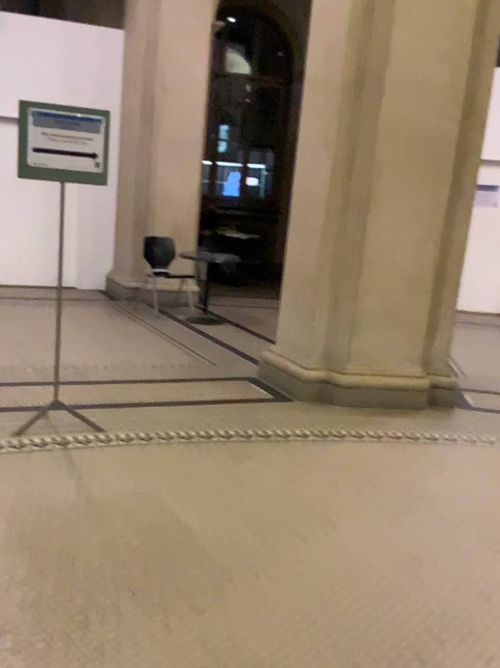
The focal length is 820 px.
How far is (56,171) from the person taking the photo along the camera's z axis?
449cm

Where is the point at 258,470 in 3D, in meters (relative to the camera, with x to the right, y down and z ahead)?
(0.04, 0.74, 4.41)

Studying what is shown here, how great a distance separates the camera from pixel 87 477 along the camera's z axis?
4.07 metres

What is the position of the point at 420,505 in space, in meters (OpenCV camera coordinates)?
(0.85, 0.86, 4.11)

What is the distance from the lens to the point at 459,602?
10.3ft

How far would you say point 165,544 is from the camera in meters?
3.38

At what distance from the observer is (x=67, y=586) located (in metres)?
2.95

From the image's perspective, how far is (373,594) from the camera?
312 cm

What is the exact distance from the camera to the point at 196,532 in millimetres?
3519

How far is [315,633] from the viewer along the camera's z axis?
2.80m

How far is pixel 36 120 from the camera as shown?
4.44 metres
